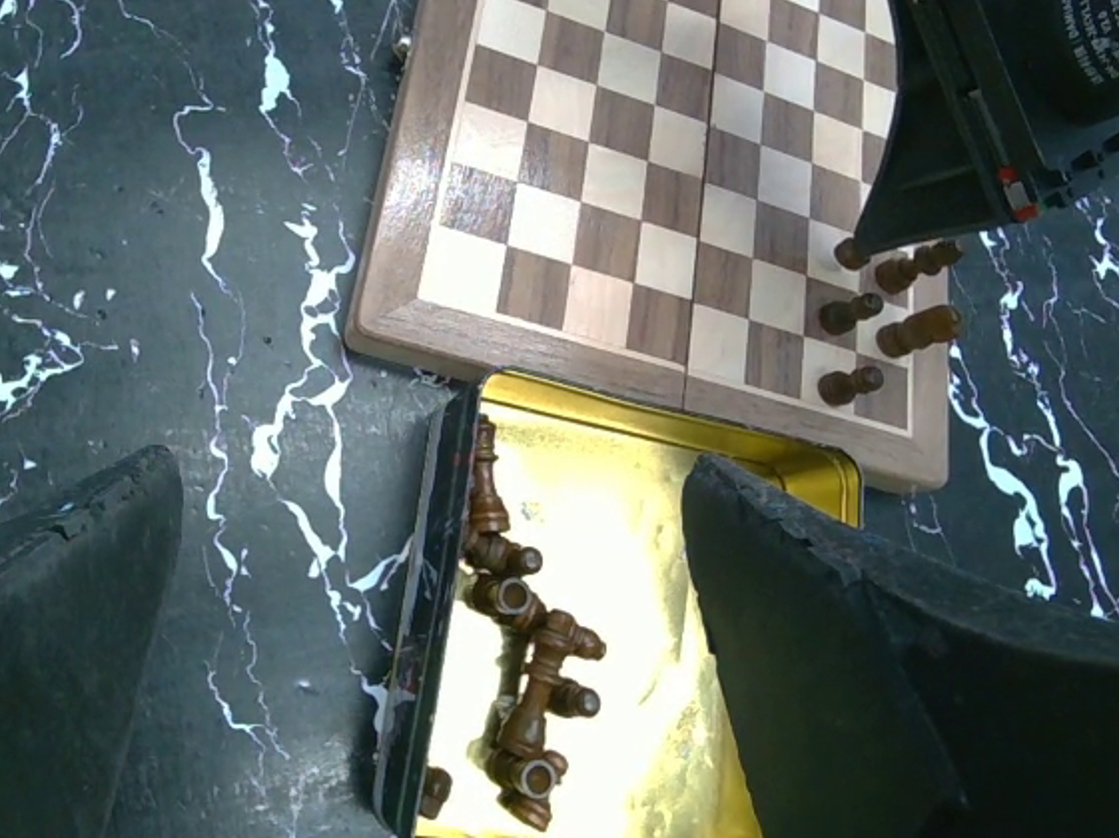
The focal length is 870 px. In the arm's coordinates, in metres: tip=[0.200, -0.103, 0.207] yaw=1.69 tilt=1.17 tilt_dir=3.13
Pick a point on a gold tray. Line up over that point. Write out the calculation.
Gold tray: pixel (597, 453)
Going straight down, the gripper lands at: (284, 546)
Error right in the picture ≈ 0.131 m
Error up in the picture ≈ 0.041 m
Picture right, in the arm's axes = (cos(yaw), sin(yaw)) = (cos(1.69), sin(1.69)) = (-0.119, 0.993)
Picture up, in the arm's axes = (-sin(yaw), cos(yaw)) = (-0.993, -0.119)
Move = error right × picture right + error up × picture up = 0.131 × (-0.119, 0.993) + 0.041 × (-0.993, -0.119) = (-0.056, 0.125) m
Target = tip + move = (0.200, -0.103) + (-0.056, 0.125) = (0.144, 0.022) m
Distance to move = √((-0.056)² + 0.125²) = 0.137 m
Lined up before moving (within 0.02 m)? 0.137 ≥ 0.02, so no
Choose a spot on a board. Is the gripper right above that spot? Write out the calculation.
Board: pixel (643, 110)
Going straight down, the gripper lands at: (284, 546)
Error right in the picture ≈ 0.152 m
Error up in the picture ≈ 0.198 m
Picture right, in the arm's axes = (cos(yaw), sin(yaw)) = (cos(1.69), sin(1.69)) = (-0.119, 0.993)
Picture up, in the arm's axes = (-sin(yaw), cos(yaw)) = (-0.993, -0.119)
Move = error right × picture right + error up × picture up = 0.152 × (-0.119, 0.993) + 0.198 × (-0.993, -0.119) = (-0.215, 0.127) m
Target = tip + move = (0.200, -0.103) + (-0.215, 0.127) = (-0.015, 0.024) m
Distance to move = √((-0.215)² + 0.127²) = 0.250 m
Lined up (within 0.02 m)? 0.250 ≥ 0.02, so no
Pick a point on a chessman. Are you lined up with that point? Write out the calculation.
Chessman: pixel (932, 328)
Going straight down, the gripper lands at: (284, 546)
Error right in the picture ≈ 0.274 m
Error up in the picture ≈ 0.096 m
Picture right, in the arm's axes = (cos(yaw), sin(yaw)) = (cos(1.69), sin(1.69)) = (-0.119, 0.993)
Picture up, in the arm's axes = (-sin(yaw), cos(yaw)) = (-0.993, -0.119)
Move = error right × picture right + error up × picture up = 0.274 × (-0.119, 0.993) + 0.096 × (-0.993, -0.119) = (-0.128, 0.261) m
Target = tip + move = (0.200, -0.103) + (-0.128, 0.261) = (0.072, 0.158) m
Distance to move = √((-0.128)² + 0.261²) = 0.291 m
Lined up (within 0.02 m)? 0.291 ≥ 0.02, so no
